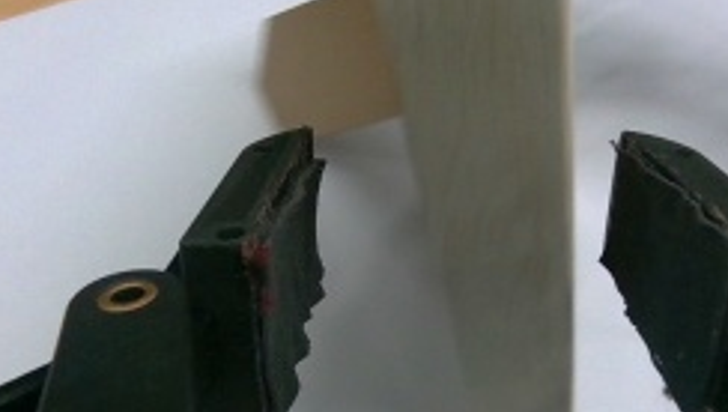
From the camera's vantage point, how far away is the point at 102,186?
28.8cm

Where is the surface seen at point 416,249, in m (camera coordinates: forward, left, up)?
(0.275, -0.023, -0.018)

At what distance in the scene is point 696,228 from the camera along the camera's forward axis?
0.074 metres

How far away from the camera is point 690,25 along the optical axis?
417 mm

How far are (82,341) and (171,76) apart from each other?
0.297 metres

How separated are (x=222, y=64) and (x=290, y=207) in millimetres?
284

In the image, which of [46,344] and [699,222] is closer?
[699,222]

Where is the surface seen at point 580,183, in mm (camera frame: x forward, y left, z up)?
(308, -105, 11)

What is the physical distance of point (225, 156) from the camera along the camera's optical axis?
0.304 m

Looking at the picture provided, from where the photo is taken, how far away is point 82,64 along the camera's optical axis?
343 millimetres

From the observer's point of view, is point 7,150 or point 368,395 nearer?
point 368,395

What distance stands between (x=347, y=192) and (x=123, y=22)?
0.588 feet

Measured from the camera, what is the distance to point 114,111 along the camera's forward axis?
1.050 feet

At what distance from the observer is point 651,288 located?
8.5 centimetres

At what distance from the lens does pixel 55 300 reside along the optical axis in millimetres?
249

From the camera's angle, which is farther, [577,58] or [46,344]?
[577,58]

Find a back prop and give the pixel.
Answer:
[317,73]

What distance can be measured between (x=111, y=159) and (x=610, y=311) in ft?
0.739
